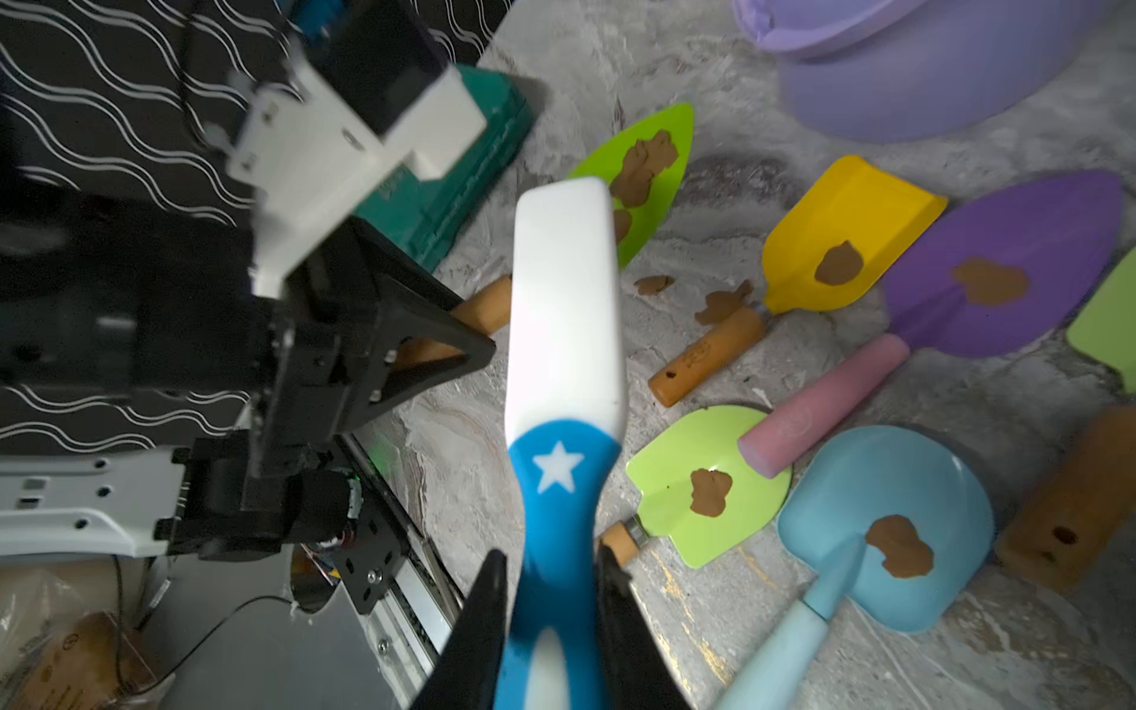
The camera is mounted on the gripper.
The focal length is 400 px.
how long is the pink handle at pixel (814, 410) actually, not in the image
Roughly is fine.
I'd put the pink handle at pixel (814, 410) at 11 centimetres.

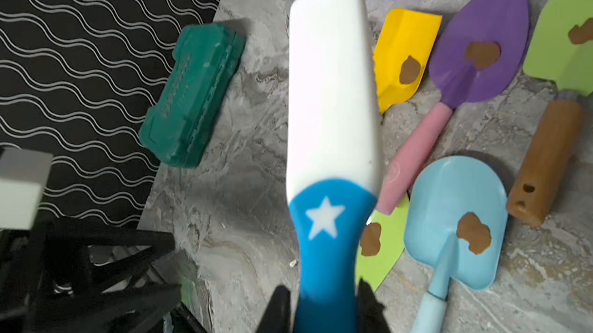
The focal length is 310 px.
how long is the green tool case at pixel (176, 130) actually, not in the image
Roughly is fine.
I'd put the green tool case at pixel (176, 130) at 23 centimetres.

